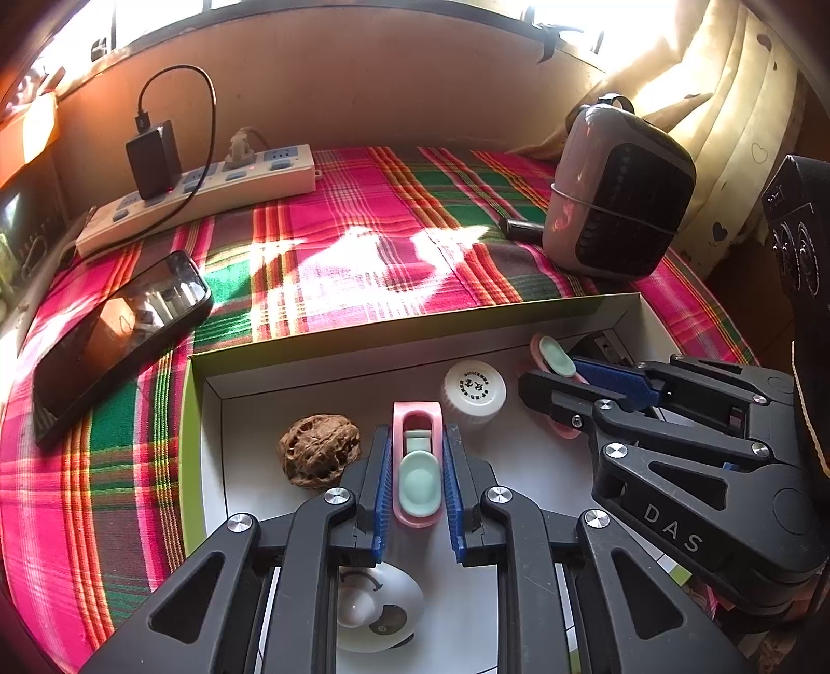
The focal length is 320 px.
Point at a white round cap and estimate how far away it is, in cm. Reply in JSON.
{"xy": [473, 394], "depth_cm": 12.5}
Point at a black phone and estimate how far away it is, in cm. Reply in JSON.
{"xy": [162, 305], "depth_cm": 14.2}
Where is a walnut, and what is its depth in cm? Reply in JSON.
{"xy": [315, 450], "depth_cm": 9.8}
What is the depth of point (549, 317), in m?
0.151
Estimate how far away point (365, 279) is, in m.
0.184
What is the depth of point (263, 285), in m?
0.172
